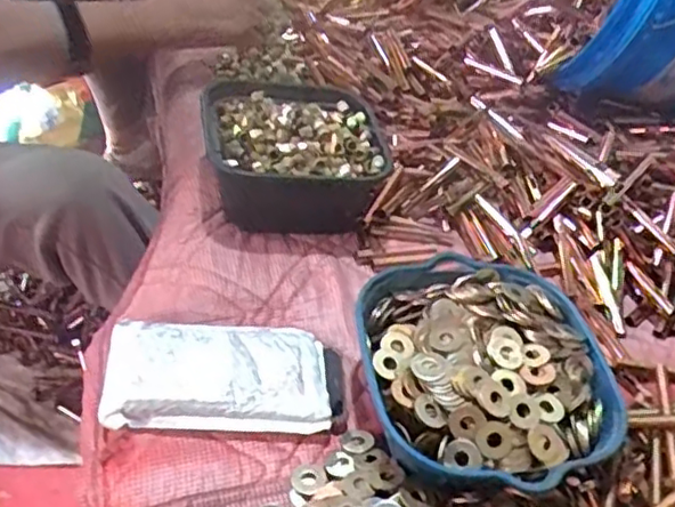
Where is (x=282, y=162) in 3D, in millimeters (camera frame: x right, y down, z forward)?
(-51, -83, 660)

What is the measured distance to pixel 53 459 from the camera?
0.96 metres

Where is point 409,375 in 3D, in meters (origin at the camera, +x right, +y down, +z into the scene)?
(0.051, 0.085, 0.505)

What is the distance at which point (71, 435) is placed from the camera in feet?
3.26

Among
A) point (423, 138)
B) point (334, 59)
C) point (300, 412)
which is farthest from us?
point (334, 59)

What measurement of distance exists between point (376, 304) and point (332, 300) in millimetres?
78

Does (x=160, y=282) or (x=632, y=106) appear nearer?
(x=160, y=282)

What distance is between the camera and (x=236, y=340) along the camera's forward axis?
0.57 metres

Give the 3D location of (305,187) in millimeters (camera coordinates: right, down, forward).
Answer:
(-29, -58, 636)

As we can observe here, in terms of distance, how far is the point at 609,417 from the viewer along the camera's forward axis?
1.698 feet

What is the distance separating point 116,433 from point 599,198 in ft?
1.68

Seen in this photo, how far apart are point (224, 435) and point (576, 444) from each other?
24.9 cm

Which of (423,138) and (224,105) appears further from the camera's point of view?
(423,138)

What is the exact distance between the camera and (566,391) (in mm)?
516

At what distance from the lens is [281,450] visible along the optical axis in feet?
1.70

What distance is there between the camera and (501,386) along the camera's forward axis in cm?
49.9

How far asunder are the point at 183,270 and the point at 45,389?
0.53 meters

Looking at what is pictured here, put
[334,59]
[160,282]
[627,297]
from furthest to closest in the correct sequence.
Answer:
[334,59] > [627,297] > [160,282]

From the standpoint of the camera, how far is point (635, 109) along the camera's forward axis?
2.789 ft

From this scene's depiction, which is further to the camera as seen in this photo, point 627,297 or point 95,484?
point 627,297

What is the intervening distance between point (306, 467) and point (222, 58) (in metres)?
0.56

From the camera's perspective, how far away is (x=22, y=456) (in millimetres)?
965
